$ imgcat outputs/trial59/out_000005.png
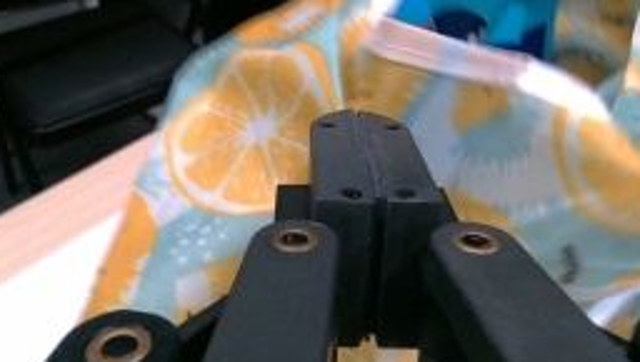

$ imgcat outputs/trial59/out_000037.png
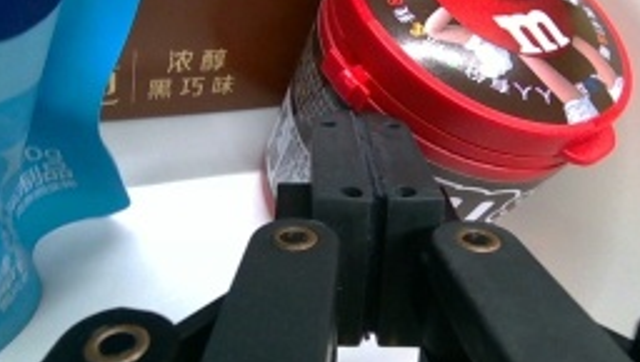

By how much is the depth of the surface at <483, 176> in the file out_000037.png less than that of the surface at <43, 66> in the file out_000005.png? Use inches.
36.5
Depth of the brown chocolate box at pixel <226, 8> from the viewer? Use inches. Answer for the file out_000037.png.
5.1
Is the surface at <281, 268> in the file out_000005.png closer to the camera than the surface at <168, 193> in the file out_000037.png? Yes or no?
yes
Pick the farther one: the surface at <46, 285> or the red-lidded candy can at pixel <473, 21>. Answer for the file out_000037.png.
surface at <46, 285>
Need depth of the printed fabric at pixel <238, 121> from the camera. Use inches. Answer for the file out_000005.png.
5.5
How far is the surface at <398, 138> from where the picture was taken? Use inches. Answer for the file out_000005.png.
4.2
